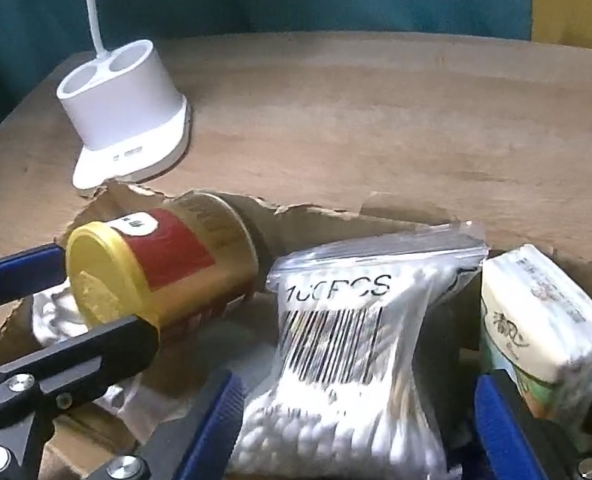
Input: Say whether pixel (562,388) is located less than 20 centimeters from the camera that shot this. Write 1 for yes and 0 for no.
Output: 1
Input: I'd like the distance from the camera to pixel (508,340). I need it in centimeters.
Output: 12.0 centimeters
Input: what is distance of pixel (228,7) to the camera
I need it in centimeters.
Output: 43.9 centimeters
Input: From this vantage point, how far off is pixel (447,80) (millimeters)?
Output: 326 millimeters
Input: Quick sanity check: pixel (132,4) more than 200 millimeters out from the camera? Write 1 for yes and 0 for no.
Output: 1
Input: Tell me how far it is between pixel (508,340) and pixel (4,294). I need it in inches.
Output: 7.6 inches
